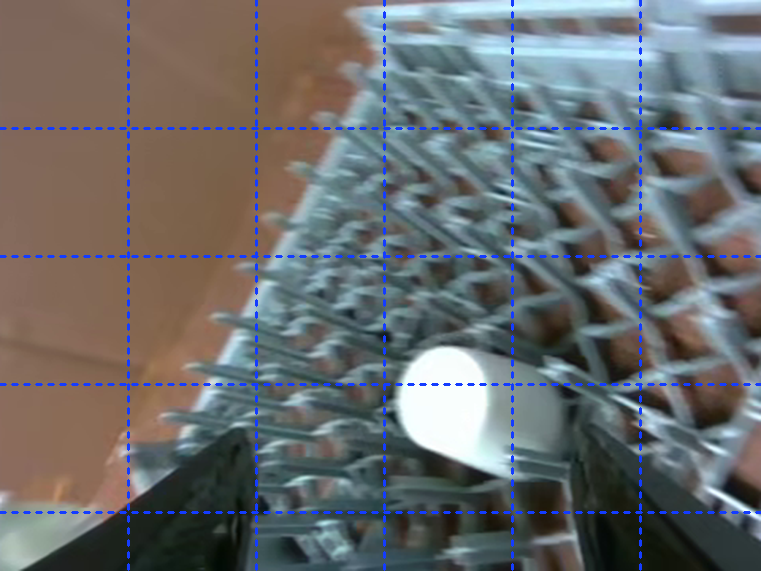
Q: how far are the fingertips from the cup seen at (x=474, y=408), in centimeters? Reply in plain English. The fingertips are 18.4 centimetres from the cup seen at (x=474, y=408).
